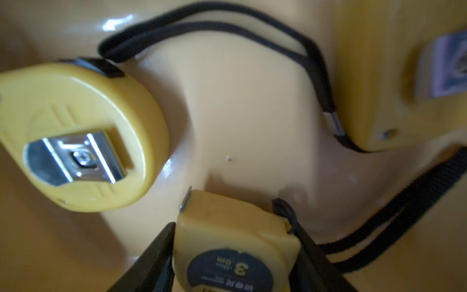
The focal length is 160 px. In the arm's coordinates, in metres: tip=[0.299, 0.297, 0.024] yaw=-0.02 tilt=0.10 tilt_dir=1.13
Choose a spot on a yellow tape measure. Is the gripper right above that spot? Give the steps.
Yellow tape measure: pixel (237, 252)
Where the gripper would land: (231, 234)
Offset right in the image ≈ 0.002 m
Offset up in the image ≈ 0.017 m (measured parallel to the ground, though from here the point appears below the landing spot)
Image right, in the arm's axes = (cos(yaw), sin(yaw)) = (cos(-0.02), sin(-0.02)) = (1.000, -0.020)
Image up, in the arm's axes = (-sin(yaw), cos(yaw)) = (0.020, 1.000)
Move = offset right * image right + offset up * image up = 0.002 * (1.000, -0.020) + 0.017 * (0.020, 1.000) = (0.002, 0.017) m
Goal = tip + move = (0.299, 0.297) + (0.002, 0.017) = (0.301, 0.314) m
Distance to move = sqrt(0.002^2 + 0.017^2) = 0.017 m
Lined up (within 0.02 m)? 0.017 < 0.02, so yes
